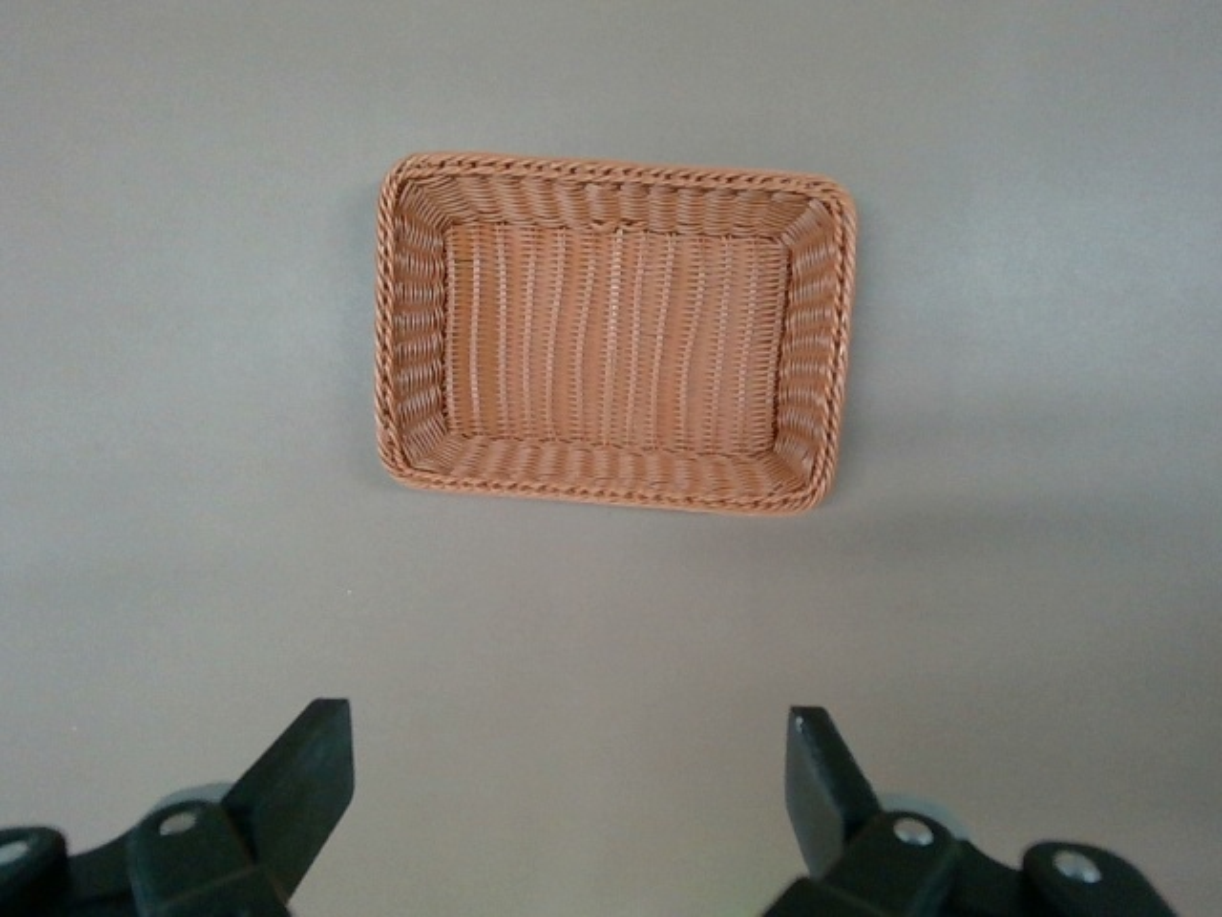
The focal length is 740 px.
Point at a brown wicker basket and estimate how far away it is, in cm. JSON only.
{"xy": [608, 333], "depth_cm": 59.5}
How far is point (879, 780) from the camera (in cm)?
64.8
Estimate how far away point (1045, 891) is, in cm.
9.2
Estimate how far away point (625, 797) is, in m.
0.661
